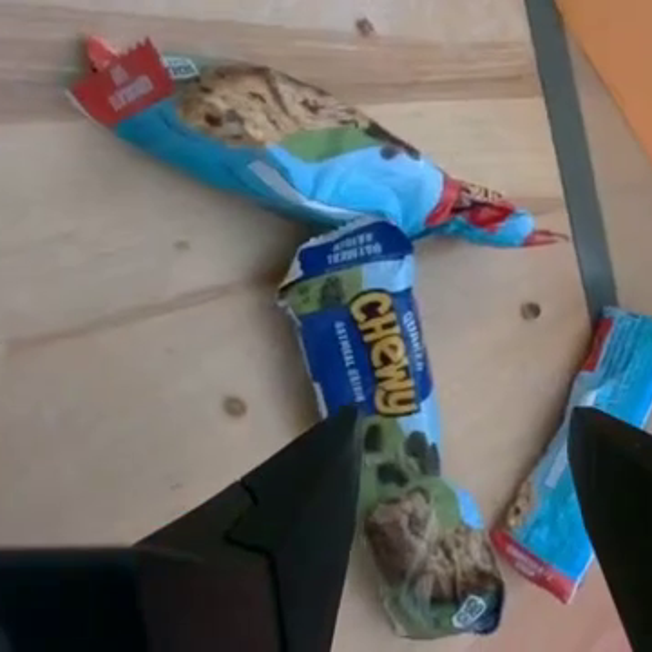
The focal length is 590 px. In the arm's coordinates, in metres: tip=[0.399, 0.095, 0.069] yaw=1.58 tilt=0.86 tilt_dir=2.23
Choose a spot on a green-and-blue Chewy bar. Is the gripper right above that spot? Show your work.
Green-and-blue Chewy bar: pixel (379, 392)
Going straight down, the gripper lands at: (276, 417)
Offset right in the picture ≈ 0.016 m
Offset up in the picture ≈ 0.008 m
Picture right, in the arm's axes = (cos(yaw), sin(yaw)) = (cos(1.58), sin(1.58)) = (-0.009, 1.000)
Picture up, in the arm's axes = (-sin(yaw), cos(yaw)) = (-1.000, -0.009)
Move = offset right × picture right + offset up × picture up = 0.016 × (-0.009, 1.000) + 0.008 × (-1.000, -0.009) = (-0.008, 0.016) m
Goal = tip + move = (0.399, 0.095) + (-0.008, 0.016) = (0.391, 0.111) m
Distance to move = √((-0.008)² + 0.016²) = 0.018 m
Lined up (within 0.02 m)? 0.018 < 0.02, so yes
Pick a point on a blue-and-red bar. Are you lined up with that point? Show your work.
Blue-and-red bar: pixel (303, 154)
Going straight down, the gripper lands at: (276, 417)
Offset right in the picture ≈ -0.011 m, ignoring height (the point only appears right of the landing spot because of the viewpoint)
Offset up in the picture ≈ 0.063 m
Picture right, in the arm's axes = (cos(yaw), sin(yaw)) = (cos(1.58), sin(1.58)) = (-0.009, 1.000)
Picture up, in the arm's axes = (-sin(yaw), cos(yaw)) = (-1.000, -0.009)
Move = offset right × picture right + offset up × picture up = -0.011 × (-0.009, 1.000) + 0.063 × (-1.000, -0.009) = (-0.063, -0.012) m
Goal = tip + move = (0.399, 0.095) + (-0.063, -0.012) = (0.336, 0.083) m
Distance to move = √((-0.063)² + (-0.012)²) = 0.064 m
Lined up (within 0.02 m)? 0.064 ≥ 0.02, so no
